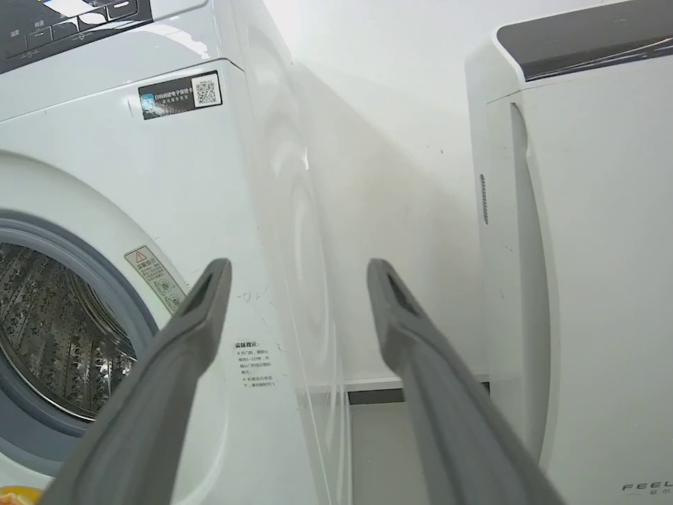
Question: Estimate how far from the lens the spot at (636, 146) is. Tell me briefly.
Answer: Maybe 40.7 cm.

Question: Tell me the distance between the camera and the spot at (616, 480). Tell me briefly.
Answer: 53.7 cm or so.

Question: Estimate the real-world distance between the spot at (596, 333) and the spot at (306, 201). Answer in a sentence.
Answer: It comes to 43.8 cm.

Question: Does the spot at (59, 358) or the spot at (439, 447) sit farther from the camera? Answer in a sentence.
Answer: The farther one is the spot at (59, 358).

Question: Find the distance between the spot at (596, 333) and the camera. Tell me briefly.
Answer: Close to 45.9 cm.

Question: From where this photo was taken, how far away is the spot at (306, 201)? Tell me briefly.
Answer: Estimated at 58.8 cm.

